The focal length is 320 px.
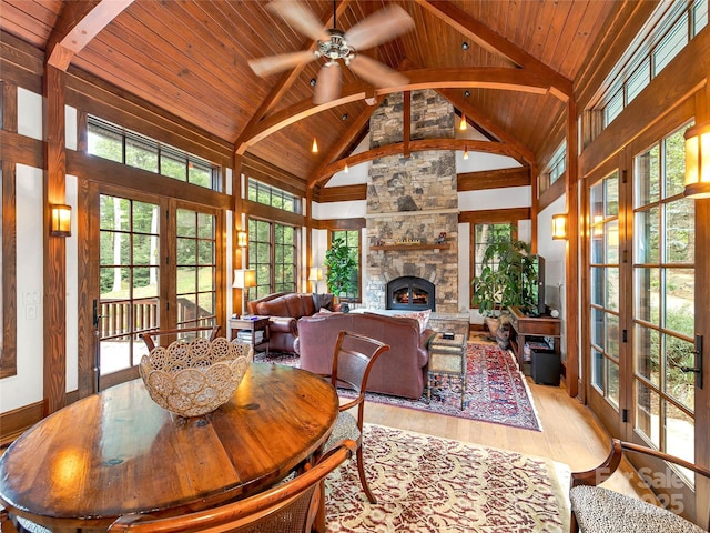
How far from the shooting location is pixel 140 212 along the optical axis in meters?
4.11

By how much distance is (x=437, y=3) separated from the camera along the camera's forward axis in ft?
12.1

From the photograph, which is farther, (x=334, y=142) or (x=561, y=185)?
(x=334, y=142)

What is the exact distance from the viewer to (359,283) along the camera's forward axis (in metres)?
8.17

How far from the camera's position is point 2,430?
9.01 feet

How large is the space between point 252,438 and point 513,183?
7.21 metres

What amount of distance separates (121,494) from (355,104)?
285 inches

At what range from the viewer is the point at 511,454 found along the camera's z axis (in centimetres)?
243

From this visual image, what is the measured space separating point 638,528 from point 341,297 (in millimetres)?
7277

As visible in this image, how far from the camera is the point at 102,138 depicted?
12.0 feet

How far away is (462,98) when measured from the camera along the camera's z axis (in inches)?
246

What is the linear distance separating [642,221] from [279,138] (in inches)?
227

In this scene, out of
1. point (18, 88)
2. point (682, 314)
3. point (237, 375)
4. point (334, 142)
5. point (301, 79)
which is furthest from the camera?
point (334, 142)

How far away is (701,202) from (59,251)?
15.8 ft

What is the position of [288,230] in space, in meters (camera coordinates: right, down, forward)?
(-1.59, -0.87, 7.75)

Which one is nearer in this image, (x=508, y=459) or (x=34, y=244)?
(x=508, y=459)

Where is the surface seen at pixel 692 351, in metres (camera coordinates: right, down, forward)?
(1.73, 0.44, 1.65)

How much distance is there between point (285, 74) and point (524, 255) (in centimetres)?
510

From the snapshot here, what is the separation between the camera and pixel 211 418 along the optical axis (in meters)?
1.35

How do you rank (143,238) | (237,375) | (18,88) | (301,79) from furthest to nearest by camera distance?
(301,79), (143,238), (18,88), (237,375)

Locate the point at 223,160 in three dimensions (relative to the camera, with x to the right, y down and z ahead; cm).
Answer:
(-219, -176, 536)

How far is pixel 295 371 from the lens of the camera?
6.46ft

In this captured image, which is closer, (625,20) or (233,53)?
(625,20)
